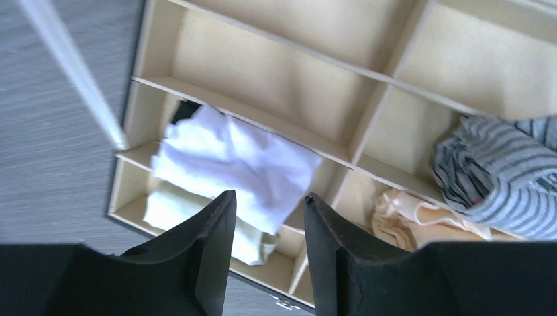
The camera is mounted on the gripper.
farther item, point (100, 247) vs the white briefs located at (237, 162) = point (100, 247)
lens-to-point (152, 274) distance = 5 centimeters
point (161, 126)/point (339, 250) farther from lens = point (161, 126)
